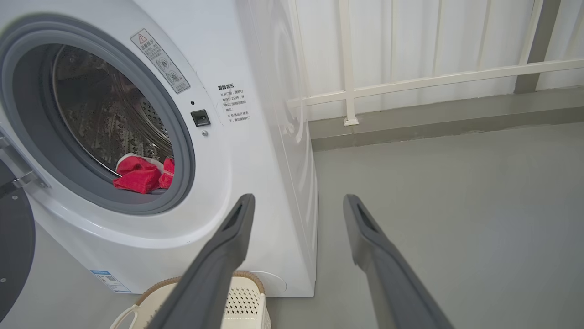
**I want the one farther from the camera, pixel x=325, y=18 or pixel x=102, y=184.
A: pixel x=102, y=184
B: pixel x=325, y=18**
B

**Along the viewing direction, how far away is pixel x=91, y=152?
A: 46.0 centimetres
B: 75.2 centimetres**
A

**What's the depth to pixel x=86, y=252?
A: 49.9 centimetres
B: 32.3 centimetres
C: 21.0 centimetres**
A

**Using depth, how far is pixel x=102, y=184 from pixel x=268, y=161?
A: 78.7 centimetres
B: 37.1 centimetres**
B

